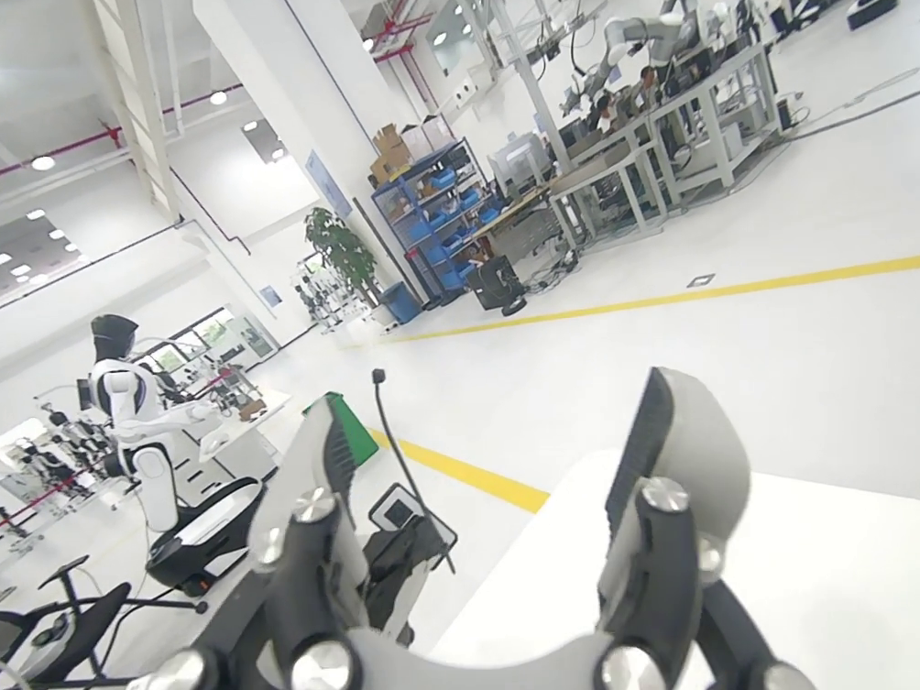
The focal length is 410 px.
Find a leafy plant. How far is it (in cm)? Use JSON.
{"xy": [330, 237], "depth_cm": 525.5}
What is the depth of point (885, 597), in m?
0.293
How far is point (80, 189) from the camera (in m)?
5.703
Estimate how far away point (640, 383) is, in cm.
185.2
